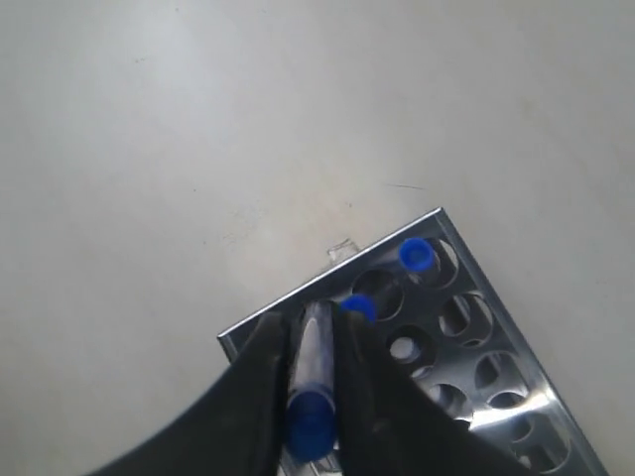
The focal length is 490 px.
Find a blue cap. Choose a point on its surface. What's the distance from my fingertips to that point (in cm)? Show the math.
Where the fingertips would meet: at (313, 347), depth ≈ 12.0 cm
Blue cap: at (415, 250), depth ≈ 16.9 cm
Ahead = object depth - fingertip depth = 16.9 - 12.0 = 4.9 cm
Right of the fingertips ≈ 3.5 cm
Down from the fingertips ≈ -2.1 cm
Distance = sqrt(ahead^2 + right^2 + down^2) = sqrt(4.9^2 + 3.5^2 + (-2.1)^2) = 6.4 cm
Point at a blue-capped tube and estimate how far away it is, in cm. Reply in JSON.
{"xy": [310, 425], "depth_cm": 9.5}
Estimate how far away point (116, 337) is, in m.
0.294
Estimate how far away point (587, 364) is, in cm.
27.4
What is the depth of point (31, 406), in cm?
29.1
